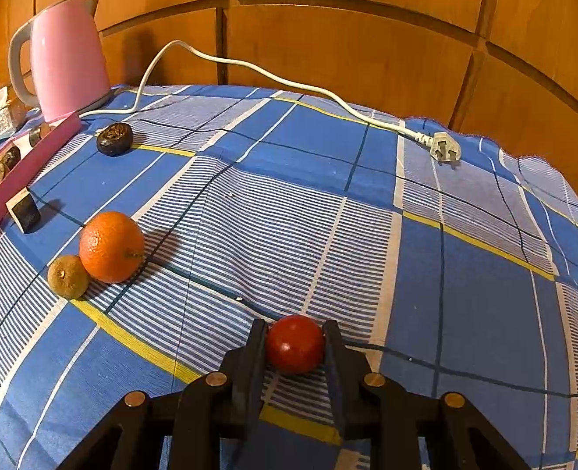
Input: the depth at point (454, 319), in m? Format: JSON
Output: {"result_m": 0.126}
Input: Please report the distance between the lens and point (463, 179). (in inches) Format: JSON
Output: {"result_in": 9.3}
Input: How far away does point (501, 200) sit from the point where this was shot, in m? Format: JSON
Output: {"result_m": 0.220}
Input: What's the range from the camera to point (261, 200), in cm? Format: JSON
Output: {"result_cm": 18.5}
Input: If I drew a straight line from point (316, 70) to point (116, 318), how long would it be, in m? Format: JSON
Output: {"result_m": 0.396}
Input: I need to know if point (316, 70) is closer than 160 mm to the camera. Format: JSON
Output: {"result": false}
